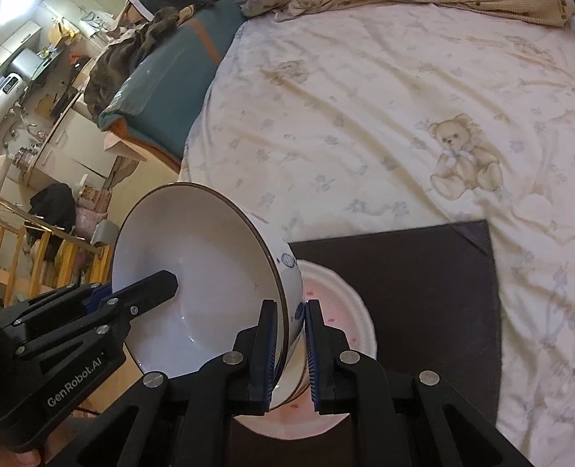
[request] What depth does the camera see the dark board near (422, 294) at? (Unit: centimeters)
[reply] 24.3
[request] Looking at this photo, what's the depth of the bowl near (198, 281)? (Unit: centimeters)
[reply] 15.3
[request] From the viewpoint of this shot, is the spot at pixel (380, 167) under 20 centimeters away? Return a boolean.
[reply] false
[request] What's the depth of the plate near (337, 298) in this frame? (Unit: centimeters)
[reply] 24.8
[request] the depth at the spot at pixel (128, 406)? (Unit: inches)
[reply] 1.9
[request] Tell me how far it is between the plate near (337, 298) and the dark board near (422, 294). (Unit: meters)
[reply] 0.092
